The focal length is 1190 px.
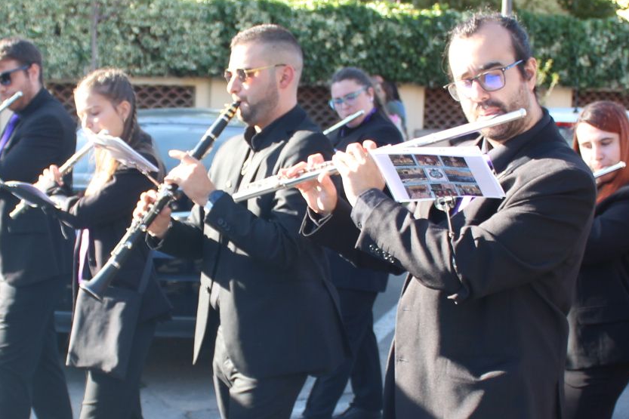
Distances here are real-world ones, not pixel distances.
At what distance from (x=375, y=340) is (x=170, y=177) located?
3.62 metres

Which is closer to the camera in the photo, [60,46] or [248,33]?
[248,33]

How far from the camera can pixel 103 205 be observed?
4534 millimetres

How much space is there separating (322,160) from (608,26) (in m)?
21.9

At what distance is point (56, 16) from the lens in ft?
59.9

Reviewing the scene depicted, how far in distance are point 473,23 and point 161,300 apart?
1824 mm

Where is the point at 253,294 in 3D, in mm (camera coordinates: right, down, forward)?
(-197, 272, 3798)

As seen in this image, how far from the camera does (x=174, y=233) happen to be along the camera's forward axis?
162 inches

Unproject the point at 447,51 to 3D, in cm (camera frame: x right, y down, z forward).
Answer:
(37, -44, 342)

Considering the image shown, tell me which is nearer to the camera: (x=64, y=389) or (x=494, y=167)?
(x=494, y=167)

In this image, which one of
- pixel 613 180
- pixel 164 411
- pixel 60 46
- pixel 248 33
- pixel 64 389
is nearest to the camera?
pixel 248 33

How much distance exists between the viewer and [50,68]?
723 inches

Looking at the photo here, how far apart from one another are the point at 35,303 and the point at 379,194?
258 cm

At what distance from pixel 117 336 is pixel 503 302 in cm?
178

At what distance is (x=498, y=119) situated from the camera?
3069 mm

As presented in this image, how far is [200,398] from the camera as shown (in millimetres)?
7100

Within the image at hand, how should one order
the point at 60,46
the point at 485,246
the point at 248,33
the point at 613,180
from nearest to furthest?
the point at 485,246 < the point at 248,33 < the point at 613,180 < the point at 60,46

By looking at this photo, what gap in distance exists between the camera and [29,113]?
18.4 feet

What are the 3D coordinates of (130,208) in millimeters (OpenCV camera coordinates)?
(-715, -3, 4579)

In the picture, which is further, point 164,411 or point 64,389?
point 164,411

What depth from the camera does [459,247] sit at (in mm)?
2898

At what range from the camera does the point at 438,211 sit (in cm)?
324

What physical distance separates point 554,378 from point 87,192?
223 cm
